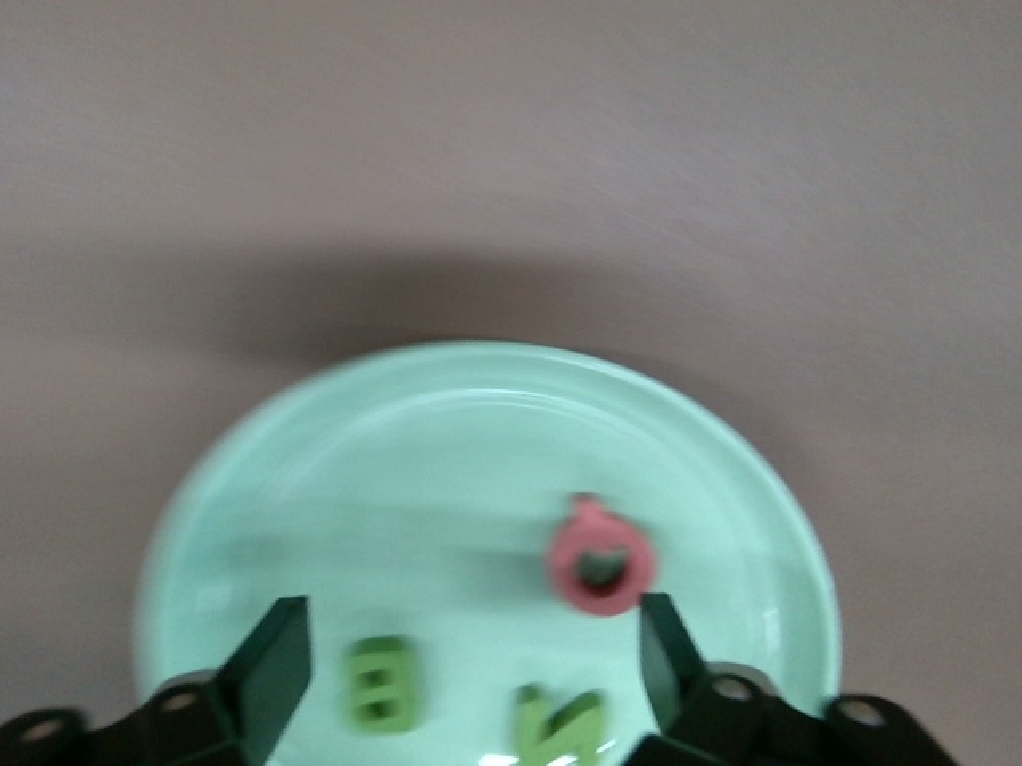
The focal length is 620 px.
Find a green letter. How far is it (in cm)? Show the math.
Pixel: (545, 738)
Endpoints: (516, 725), (604, 725)
Size in pixels = 604 - 516 = 88 px
True size: about 2.8 cm
Distance = focal length * true size / size in pixels = 620 * 2.8 / 88 = 19.7 cm
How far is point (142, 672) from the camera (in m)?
0.209
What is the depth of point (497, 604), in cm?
19.5
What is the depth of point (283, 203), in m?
0.173
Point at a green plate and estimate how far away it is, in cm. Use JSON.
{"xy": [400, 487], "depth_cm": 18.6}
